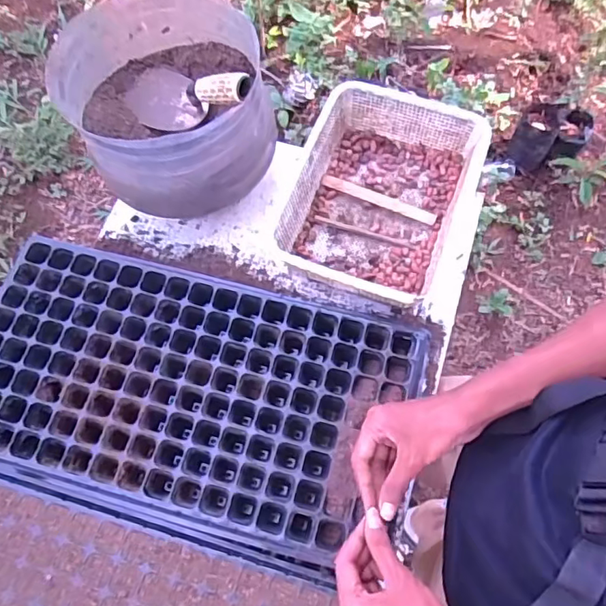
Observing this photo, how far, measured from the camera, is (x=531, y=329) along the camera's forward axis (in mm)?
1397

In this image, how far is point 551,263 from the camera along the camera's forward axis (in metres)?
1.457

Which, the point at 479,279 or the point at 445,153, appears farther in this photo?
the point at 479,279

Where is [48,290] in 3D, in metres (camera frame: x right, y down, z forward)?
(-0.324, -0.016, 0.689)

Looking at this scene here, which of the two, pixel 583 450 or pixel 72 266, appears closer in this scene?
pixel 583 450

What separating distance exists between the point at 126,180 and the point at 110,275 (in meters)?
0.124

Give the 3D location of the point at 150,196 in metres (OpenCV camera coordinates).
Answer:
(-0.187, -0.130, 0.659)

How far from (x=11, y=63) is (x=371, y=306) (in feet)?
5.459

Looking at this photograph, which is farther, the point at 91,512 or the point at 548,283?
the point at 548,283

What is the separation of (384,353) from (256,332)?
0.157 m

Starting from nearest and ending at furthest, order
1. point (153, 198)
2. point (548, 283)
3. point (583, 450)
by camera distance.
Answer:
point (583, 450) → point (153, 198) → point (548, 283)

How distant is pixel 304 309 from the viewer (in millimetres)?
660

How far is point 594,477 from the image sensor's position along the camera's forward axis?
1.144 ft

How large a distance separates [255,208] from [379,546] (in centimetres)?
47.5

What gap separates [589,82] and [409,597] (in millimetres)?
1764

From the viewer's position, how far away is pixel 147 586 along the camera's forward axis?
1.821 ft

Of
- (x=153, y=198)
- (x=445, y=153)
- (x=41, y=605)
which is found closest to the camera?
(x=41, y=605)

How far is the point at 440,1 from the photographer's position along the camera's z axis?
1.687 m

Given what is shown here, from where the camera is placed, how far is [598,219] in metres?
1.510

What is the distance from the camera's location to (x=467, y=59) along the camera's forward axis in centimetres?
164.2

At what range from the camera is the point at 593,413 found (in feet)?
1.291

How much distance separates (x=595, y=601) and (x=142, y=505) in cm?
43.4

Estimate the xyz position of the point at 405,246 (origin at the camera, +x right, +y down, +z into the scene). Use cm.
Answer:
(13.8, -7.6, 72.2)
